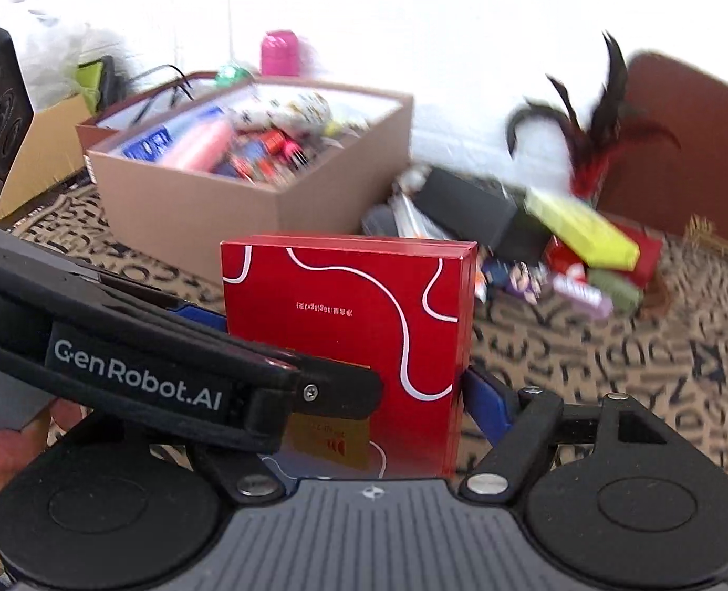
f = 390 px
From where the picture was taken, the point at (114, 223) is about 37.6 cm away.
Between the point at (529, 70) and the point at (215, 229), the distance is 44.7 cm.
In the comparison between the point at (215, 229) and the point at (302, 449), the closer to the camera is the point at (302, 449).
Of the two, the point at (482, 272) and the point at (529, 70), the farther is the point at (529, 70).
